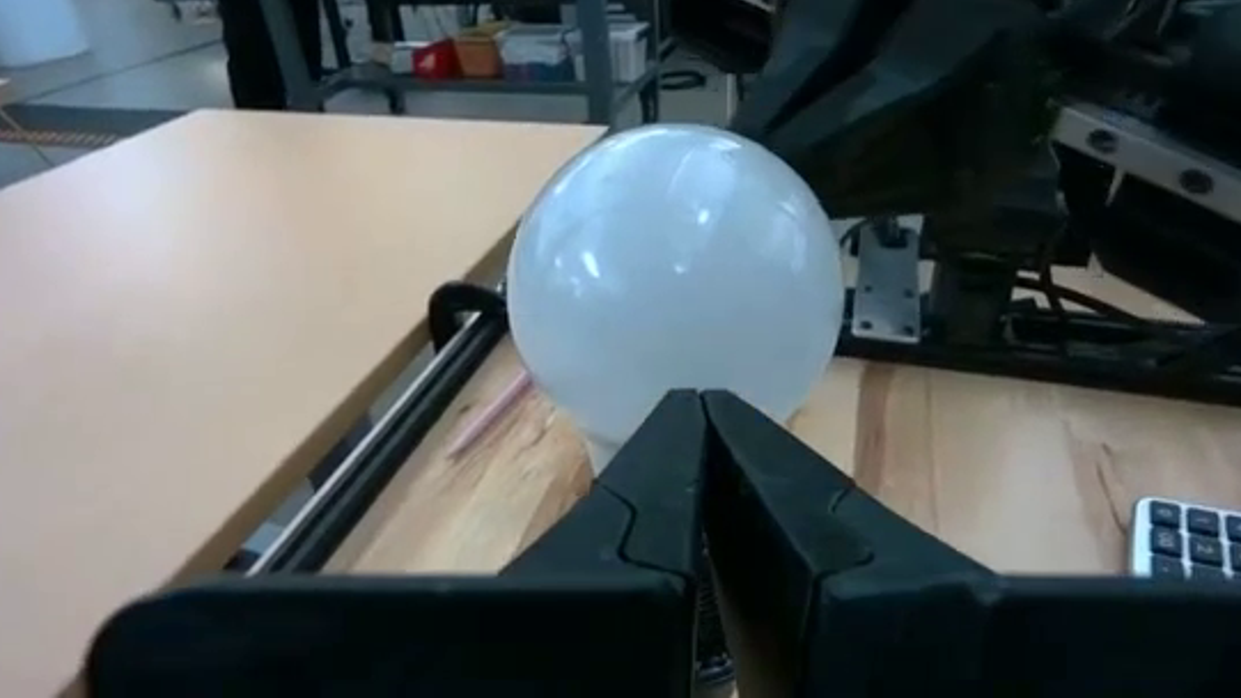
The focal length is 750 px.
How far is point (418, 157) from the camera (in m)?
0.99
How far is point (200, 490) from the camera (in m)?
0.47
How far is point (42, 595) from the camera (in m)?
0.40
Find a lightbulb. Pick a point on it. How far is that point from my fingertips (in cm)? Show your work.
Where the fingertips would meet: pixel (701, 422), depth ≈ 11.0 cm
Lightbulb: pixel (675, 258), depth ≈ 14.1 cm
Ahead = object depth - fingertip depth = 14.1 - 11.0 = 3.1 cm
Right of the fingertips ≈ -0.2 cm
Down from the fingertips ≈ -2.5 cm
Total distance = √(ahead² + right² + down²) = √(3.1² + (-0.2)² + (-2.5)²) = 4.0 cm
